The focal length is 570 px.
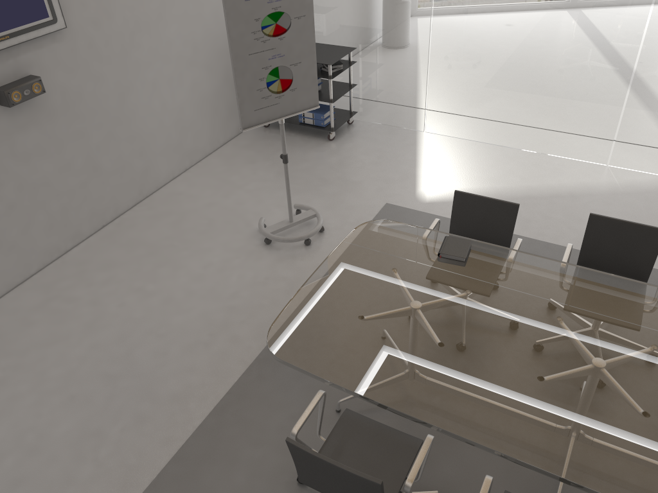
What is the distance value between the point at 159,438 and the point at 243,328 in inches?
37.3

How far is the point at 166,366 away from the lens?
3.69 m

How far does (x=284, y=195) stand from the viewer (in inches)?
210

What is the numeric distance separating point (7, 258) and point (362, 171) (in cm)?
317

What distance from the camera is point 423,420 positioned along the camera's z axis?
2417 mm

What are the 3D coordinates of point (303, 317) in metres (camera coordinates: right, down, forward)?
(-0.13, 0.37, 2.95)

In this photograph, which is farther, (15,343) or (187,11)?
(187,11)

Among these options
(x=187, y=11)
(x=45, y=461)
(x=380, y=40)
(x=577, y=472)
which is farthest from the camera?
(x=380, y=40)

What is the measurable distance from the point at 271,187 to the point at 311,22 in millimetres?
1835

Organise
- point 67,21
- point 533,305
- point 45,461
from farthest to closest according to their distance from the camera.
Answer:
point 67,21, point 45,461, point 533,305

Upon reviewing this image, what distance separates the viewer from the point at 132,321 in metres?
4.04

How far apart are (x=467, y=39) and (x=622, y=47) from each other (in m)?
1.37

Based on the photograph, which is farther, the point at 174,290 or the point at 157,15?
the point at 157,15

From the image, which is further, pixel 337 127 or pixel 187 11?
pixel 337 127

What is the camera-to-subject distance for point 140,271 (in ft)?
14.8

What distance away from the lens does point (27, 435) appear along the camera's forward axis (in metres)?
3.31

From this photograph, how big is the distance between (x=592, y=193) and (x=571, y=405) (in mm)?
3211

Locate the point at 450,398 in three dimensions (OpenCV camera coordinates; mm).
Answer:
(535, 668, 2504)

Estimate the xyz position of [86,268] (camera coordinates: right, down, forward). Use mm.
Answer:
(-1943, 172, 4566)

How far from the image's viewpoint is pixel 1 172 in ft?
13.4

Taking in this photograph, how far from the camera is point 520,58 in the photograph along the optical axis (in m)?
5.37

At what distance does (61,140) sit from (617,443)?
421cm

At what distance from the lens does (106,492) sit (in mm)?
3000
